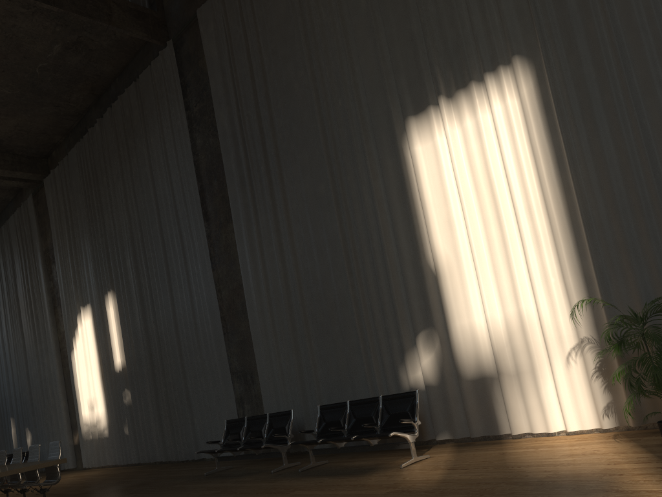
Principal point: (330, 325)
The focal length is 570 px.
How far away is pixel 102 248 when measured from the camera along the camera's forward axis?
571 inches

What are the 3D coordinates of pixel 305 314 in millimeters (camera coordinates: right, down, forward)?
(-422, -175, 9387)

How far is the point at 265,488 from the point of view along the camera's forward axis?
6953 millimetres

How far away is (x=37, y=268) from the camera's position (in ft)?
58.3

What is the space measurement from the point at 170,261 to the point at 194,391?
113 inches

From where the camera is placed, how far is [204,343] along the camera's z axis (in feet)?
37.7

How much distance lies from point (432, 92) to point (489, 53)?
86 cm

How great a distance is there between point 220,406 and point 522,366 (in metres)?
6.46

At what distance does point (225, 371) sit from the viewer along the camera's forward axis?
11126 mm

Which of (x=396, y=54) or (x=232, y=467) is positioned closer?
(x=396, y=54)

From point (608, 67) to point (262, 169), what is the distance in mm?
5701

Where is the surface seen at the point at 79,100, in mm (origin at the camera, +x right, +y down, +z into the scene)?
(-6425, -5729, 14496)

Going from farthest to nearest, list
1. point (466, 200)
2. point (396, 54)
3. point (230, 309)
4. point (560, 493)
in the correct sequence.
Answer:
point (230, 309)
point (396, 54)
point (466, 200)
point (560, 493)

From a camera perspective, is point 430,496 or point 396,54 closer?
point 430,496

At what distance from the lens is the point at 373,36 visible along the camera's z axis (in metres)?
8.10

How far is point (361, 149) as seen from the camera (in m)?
8.40

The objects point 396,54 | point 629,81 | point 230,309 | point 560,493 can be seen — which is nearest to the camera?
point 560,493

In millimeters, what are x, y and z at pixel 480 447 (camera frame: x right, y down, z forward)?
(1833, 1494, 6957)

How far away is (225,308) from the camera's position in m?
11.2

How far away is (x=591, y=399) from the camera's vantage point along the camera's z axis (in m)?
6.31

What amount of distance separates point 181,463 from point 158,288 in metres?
3.93

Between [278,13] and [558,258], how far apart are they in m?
6.37

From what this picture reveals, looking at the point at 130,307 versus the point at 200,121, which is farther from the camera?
the point at 130,307
